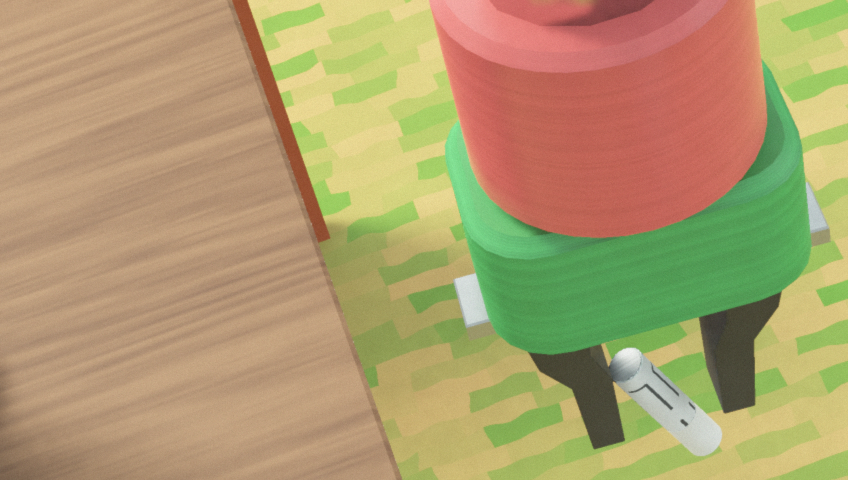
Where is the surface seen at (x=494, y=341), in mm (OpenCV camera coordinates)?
(56, 81, 1733)

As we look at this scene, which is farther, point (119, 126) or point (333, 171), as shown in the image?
point (333, 171)

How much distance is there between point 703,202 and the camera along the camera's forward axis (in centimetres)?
48.3

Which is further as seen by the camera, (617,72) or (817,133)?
(817,133)

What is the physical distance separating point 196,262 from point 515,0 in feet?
1.363

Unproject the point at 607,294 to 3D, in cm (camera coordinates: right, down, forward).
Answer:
(4.3, 1.3, 50.5)

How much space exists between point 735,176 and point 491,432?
1211 millimetres

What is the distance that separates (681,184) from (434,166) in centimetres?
136.8

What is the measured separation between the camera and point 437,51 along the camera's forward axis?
75.32 inches

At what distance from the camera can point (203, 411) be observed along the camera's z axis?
2.660 feet

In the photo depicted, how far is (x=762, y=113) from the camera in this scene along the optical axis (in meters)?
0.491

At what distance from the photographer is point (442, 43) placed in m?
0.473

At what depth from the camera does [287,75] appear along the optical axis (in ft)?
6.318

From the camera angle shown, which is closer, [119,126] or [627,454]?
[119,126]

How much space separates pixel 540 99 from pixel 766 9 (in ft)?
4.788

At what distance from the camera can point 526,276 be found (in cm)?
49.8

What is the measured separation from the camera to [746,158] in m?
0.487
